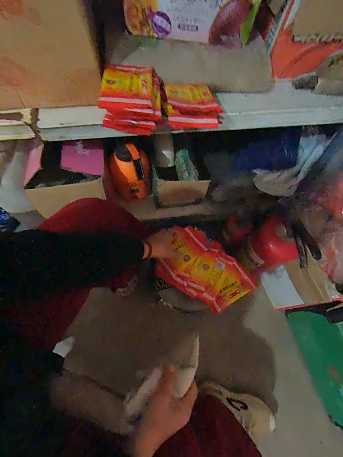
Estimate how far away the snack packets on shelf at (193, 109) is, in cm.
45.8
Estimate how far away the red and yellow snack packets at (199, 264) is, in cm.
63.8
